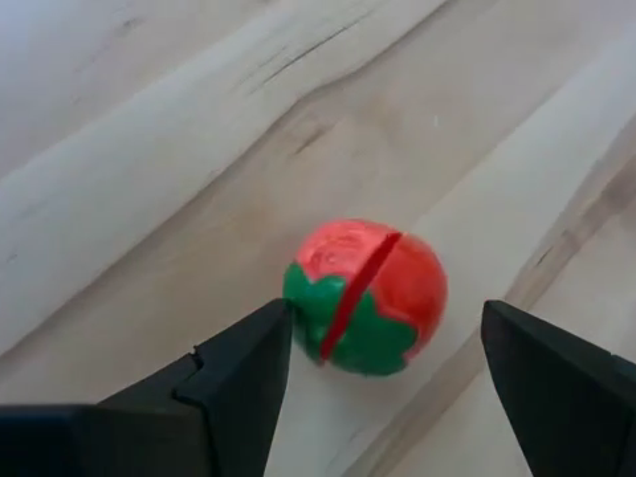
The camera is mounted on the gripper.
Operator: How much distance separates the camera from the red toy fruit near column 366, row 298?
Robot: The depth is 4.1 inches.
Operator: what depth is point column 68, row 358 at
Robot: The camera is 4.9 inches from point column 68, row 358.
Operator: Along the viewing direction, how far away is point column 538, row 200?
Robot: The depth is 6.4 inches.
